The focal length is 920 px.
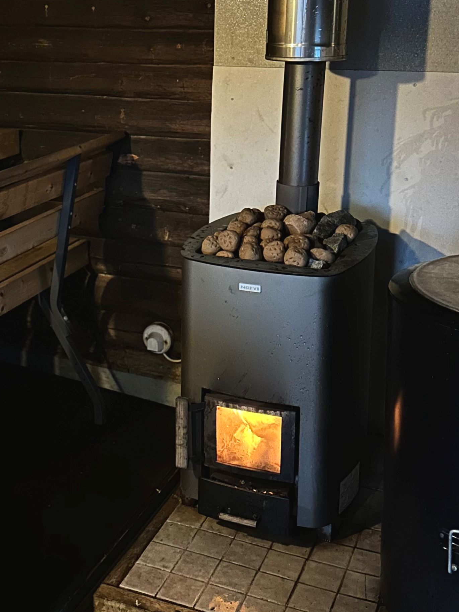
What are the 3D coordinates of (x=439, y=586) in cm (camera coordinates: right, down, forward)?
(50, 67, 236)

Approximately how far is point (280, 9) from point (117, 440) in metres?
1.75

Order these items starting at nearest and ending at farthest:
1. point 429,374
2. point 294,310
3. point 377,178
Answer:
point 429,374 < point 294,310 < point 377,178

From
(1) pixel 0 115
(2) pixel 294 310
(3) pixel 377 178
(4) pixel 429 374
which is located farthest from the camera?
(1) pixel 0 115

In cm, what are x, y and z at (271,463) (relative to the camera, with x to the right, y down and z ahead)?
(12, 46, 281)

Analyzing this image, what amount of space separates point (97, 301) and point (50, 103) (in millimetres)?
875

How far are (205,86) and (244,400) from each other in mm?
1341

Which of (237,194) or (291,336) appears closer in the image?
(291,336)

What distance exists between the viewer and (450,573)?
2330mm

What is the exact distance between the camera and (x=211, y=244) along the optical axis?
109 inches

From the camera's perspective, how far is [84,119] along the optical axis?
3757 millimetres

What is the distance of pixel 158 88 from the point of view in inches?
141

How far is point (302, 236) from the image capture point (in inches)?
109

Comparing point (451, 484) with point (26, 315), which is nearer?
point (451, 484)

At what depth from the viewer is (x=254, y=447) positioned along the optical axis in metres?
2.82

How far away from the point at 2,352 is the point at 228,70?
1.78 meters

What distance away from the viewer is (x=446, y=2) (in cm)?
299

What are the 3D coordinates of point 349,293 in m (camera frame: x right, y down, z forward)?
(0.34, -0.04, 2.72)

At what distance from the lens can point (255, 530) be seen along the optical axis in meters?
2.88

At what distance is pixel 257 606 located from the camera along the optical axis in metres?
2.62

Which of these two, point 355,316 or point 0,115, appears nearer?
point 355,316

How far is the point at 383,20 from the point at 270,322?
115cm

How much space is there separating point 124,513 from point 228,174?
1271 mm
